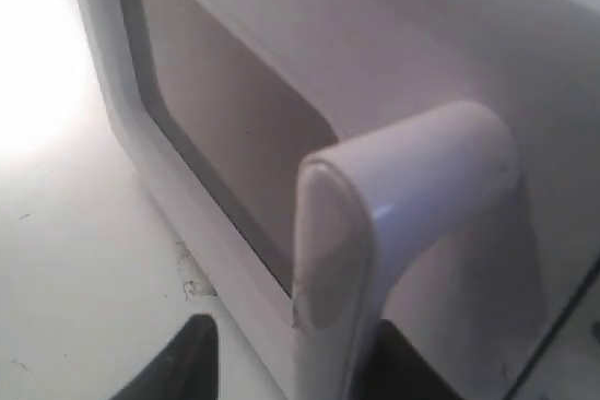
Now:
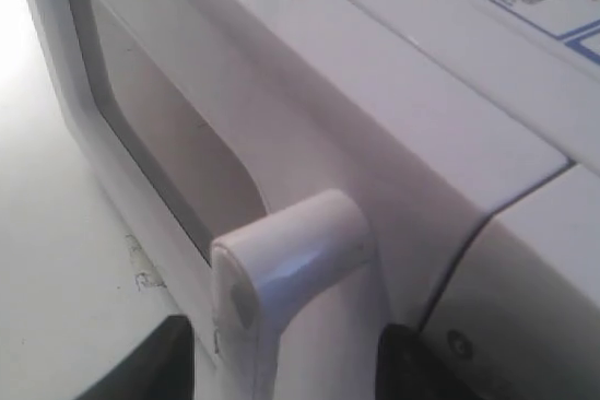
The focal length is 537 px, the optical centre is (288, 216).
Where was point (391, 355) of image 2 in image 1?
on the gripper
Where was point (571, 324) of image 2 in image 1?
out of view
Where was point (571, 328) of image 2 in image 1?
out of view
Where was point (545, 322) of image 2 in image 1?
out of view
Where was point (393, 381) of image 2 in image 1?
on the gripper
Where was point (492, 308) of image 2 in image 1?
out of view
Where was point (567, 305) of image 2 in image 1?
out of view
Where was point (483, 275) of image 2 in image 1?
out of view
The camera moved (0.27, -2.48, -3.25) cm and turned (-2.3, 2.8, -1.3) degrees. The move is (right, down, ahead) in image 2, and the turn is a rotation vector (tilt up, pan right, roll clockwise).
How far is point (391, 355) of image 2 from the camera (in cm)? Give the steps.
In image 1: it moves with the camera, so can't triangulate
Depth by eye ≈ 9.6 cm
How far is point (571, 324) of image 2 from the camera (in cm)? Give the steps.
In image 1: out of view, so can't triangulate
Depth by eye ≈ 7.6 cm
